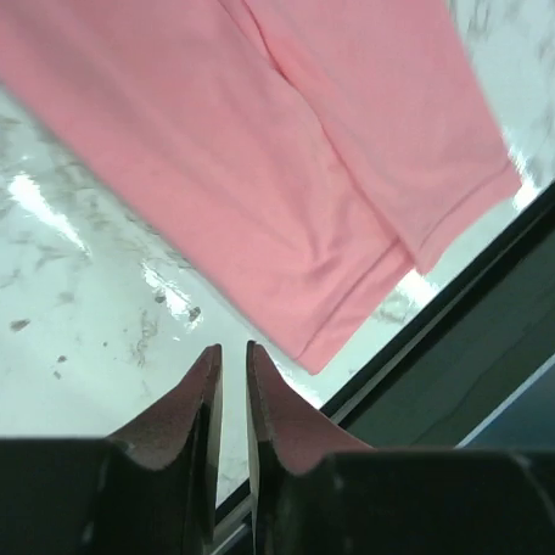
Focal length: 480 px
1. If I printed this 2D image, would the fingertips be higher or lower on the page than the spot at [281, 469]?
higher
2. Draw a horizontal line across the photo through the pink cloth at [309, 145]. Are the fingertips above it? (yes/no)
no
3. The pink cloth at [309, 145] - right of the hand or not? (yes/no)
yes
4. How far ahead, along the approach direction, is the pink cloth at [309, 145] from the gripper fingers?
17.0 cm
